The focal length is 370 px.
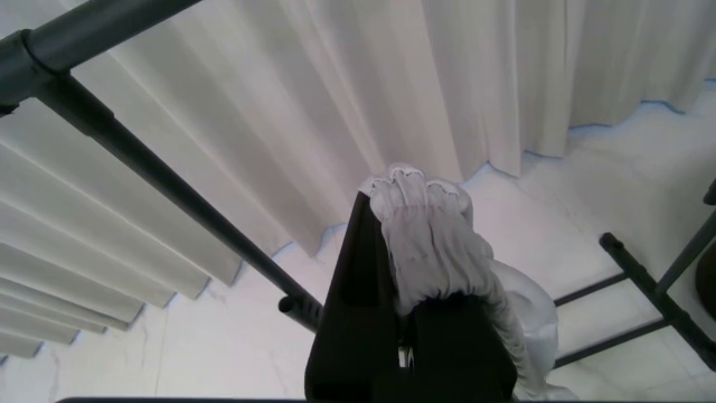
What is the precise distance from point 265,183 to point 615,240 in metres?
1.10

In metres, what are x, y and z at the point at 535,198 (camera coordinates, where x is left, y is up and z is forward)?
(-0.634, 0.015, 1.269)

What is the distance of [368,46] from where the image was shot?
94.0 cm

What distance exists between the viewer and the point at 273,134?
3.588 ft

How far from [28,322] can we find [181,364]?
665mm

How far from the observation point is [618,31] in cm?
102.6

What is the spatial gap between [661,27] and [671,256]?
2.210 feet

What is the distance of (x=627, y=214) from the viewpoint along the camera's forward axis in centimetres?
113.5

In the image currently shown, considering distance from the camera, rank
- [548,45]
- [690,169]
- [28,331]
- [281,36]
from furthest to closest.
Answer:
[28,331]
[690,169]
[548,45]
[281,36]

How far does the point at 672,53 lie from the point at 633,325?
2.820 feet

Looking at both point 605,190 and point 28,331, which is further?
point 28,331

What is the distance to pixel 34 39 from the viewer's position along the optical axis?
0.728ft

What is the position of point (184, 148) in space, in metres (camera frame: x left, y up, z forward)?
(0.491, 0.157, 1.031)

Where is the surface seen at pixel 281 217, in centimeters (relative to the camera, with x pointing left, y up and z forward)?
(26.4, -5.2, 129.2)

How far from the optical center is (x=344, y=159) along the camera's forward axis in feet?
3.97

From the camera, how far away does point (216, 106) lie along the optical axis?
97.3 cm

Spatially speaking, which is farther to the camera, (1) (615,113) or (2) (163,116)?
(1) (615,113)

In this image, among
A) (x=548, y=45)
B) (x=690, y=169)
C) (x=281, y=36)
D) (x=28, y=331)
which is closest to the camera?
(x=281, y=36)

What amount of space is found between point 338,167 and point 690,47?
45.06 inches

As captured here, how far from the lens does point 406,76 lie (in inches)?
40.80

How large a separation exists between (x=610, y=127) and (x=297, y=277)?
4.276 feet

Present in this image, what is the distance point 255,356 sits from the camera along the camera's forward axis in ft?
4.25

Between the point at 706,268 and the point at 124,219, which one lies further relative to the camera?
the point at 124,219
